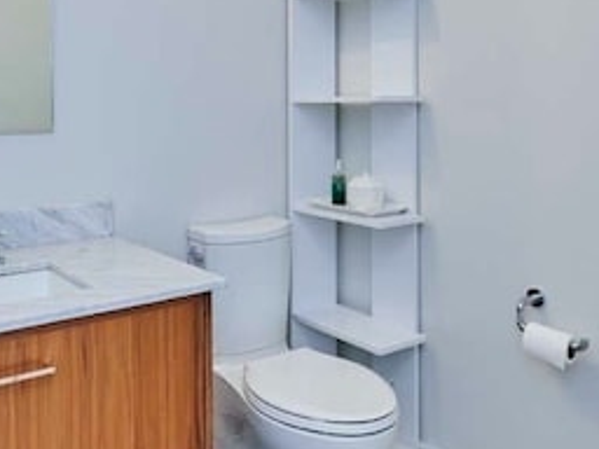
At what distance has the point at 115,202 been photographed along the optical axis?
2.01 metres

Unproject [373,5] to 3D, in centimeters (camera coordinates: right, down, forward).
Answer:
(25, -75, 224)

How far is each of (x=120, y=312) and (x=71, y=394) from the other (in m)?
0.17

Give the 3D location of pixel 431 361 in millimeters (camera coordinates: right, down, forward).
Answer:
(417, 408, 2287)

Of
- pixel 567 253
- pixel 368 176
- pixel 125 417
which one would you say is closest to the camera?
pixel 125 417

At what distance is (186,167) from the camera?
2.14m

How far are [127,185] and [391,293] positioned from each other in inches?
36.1

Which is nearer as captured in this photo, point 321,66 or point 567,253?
point 567,253

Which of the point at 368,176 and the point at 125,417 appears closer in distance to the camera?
the point at 125,417

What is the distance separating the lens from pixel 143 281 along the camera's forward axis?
4.91 ft

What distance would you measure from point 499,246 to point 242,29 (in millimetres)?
1050

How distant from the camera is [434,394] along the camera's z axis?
7.52 feet

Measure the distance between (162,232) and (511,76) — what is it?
1120 millimetres

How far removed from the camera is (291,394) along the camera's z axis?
6.10 feet

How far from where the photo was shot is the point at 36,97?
1830 millimetres

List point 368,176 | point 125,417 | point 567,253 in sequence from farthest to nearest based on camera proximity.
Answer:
point 368,176
point 567,253
point 125,417

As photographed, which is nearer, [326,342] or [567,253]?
[567,253]

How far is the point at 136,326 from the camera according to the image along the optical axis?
4.70 ft

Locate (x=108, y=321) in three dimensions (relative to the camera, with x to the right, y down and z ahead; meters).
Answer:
(-0.37, 0.18, 1.39)

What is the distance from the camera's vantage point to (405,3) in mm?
2133

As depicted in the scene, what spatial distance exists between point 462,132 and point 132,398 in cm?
119

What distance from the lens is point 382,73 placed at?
2235 mm

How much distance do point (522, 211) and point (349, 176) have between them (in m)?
0.69
